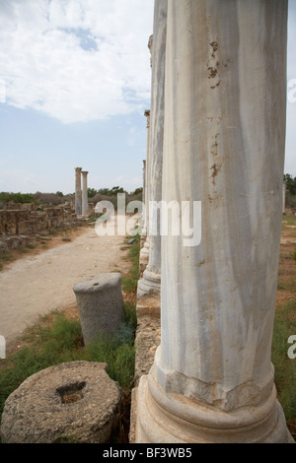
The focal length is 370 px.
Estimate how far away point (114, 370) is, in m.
3.057
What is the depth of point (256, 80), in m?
1.823
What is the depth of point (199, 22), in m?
1.846
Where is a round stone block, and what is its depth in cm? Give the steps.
Pixel: (100, 304)
Endpoints: (94, 340), (104, 273)
Apparent size = sqrt((104 - 94)^2 + (340 - 273)^2) = 68 px
Real size ≈ 70.0 cm
Depth = focal length * real size / apparent size = 370 * 70.0 / 68 = 380.9 cm
